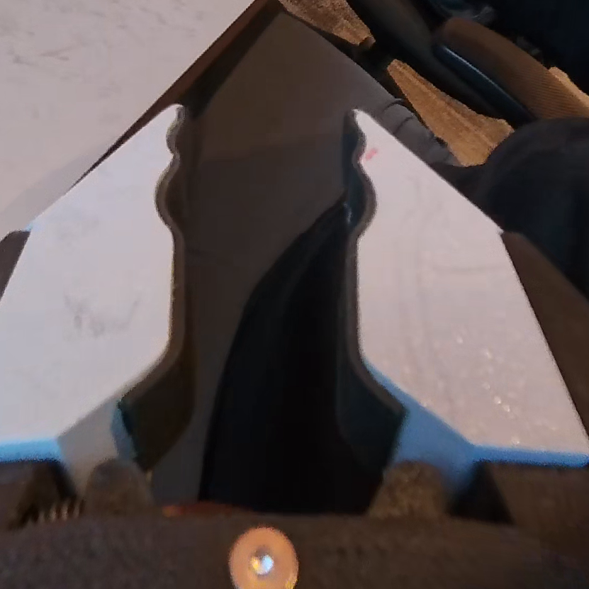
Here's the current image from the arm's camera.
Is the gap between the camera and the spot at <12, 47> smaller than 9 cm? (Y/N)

N

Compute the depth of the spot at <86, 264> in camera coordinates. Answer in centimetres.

I'd say 8.7 cm.

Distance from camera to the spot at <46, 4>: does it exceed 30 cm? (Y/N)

N

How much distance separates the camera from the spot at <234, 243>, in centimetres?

Close to 27.4 cm.

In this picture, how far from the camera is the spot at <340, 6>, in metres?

1.666 m from the camera.

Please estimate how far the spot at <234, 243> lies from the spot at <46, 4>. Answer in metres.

About 0.143 m apart.

